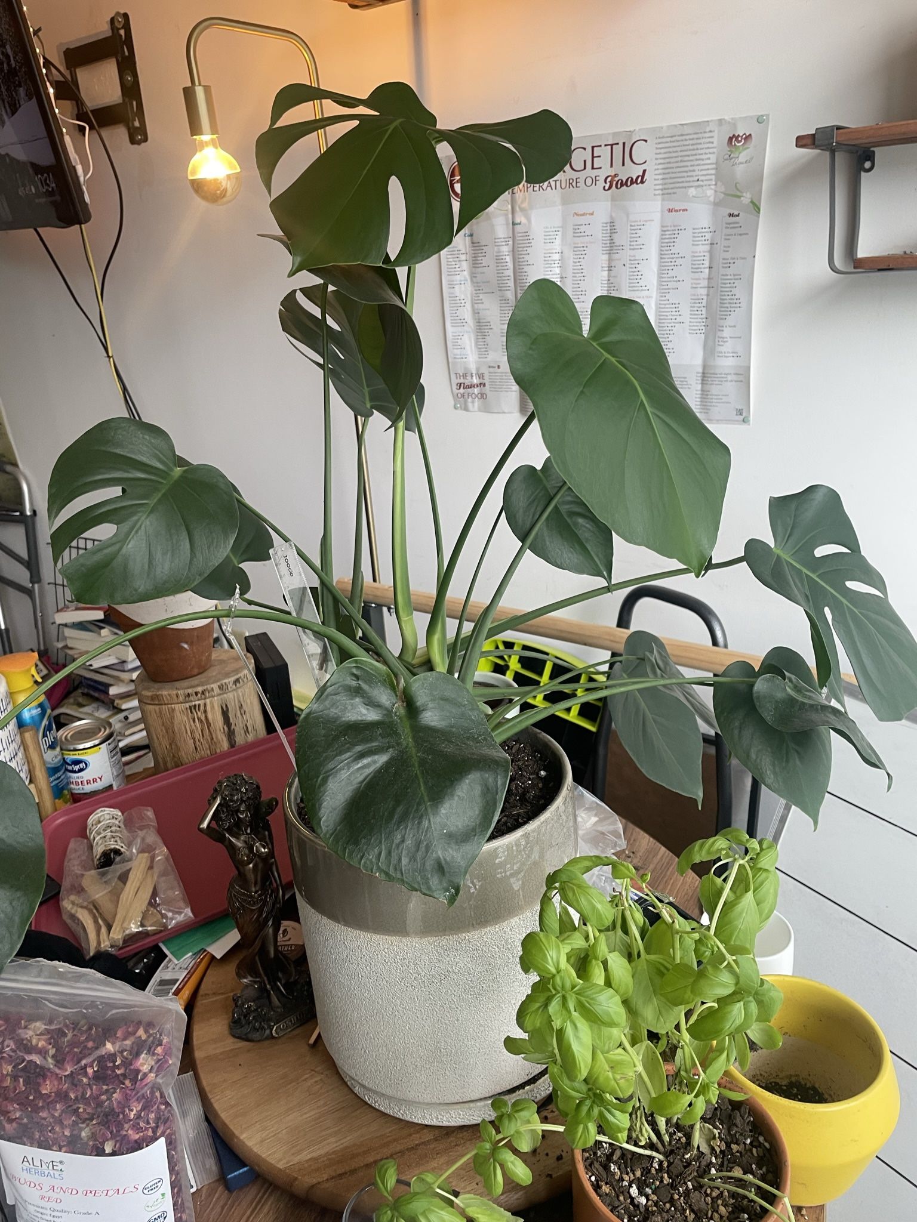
Depth estimate for the wooden dowel rod at (569,629), please. A rough figure will do.
Looks like 1.7m.
Check which of the white ceramic pot at (430,968) and the pink plastic tray at (179,827) is farther from the camera.
the pink plastic tray
Distance, the spot at (633,201) to the yellow ceramic pot at (839,1074)? A rough figure will do.
Roughly 1.5m.
what depth is the clear plastic bag at (122,888) at
A rough figure will do.
1.3m.
Need depth of the yellow ceramic pot at (839,1074) from the camera. A rough figure will do.
Maybe 1.0m.
From this vantage point, how far off is the spot at (811,347)? A rough figure will do.
The depth is 1.9m.
Estimate the true distance between the white ceramic pot at (430,968) and the pink plastic tray at (179,827). A rough figure will do.
It's about 0.6m.
